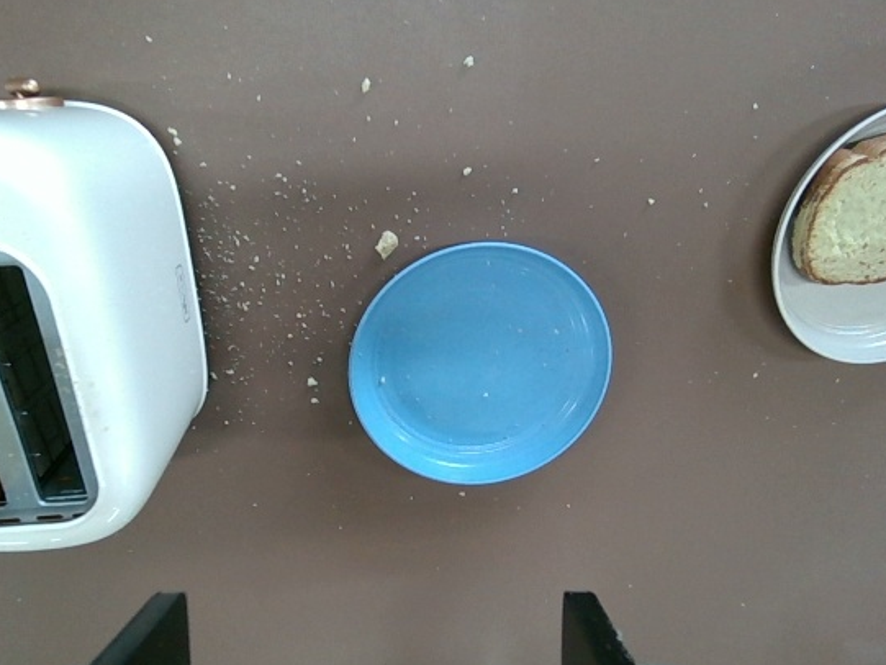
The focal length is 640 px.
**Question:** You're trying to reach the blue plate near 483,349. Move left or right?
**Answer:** Right!

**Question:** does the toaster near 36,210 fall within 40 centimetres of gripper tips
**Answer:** Yep.

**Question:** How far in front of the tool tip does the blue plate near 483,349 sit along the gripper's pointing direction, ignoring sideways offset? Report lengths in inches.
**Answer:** The blue plate near 483,349: 12.9 inches.

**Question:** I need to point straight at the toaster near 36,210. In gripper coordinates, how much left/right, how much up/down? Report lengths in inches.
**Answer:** Move the gripper 6.1 inches left and 4.7 inches up.

